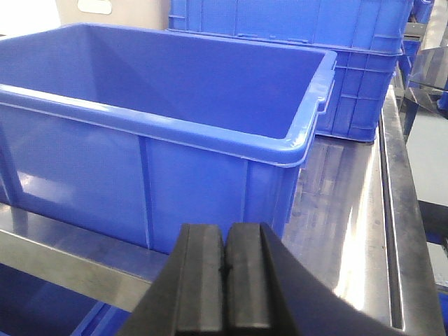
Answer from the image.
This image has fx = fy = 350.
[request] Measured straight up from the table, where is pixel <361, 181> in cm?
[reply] 0.0 cm
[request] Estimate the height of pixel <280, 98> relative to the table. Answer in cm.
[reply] 9.1 cm
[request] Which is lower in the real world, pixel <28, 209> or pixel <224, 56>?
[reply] pixel <28, 209>
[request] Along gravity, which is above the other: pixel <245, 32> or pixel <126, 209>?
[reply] pixel <245, 32>
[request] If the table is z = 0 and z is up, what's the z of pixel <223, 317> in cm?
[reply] 22.2 cm
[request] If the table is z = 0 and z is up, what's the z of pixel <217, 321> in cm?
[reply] 22.4 cm
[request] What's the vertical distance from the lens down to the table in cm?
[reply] 29.0 cm
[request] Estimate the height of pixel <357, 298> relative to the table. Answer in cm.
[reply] 0.0 cm
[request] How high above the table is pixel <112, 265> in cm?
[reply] 3.9 cm
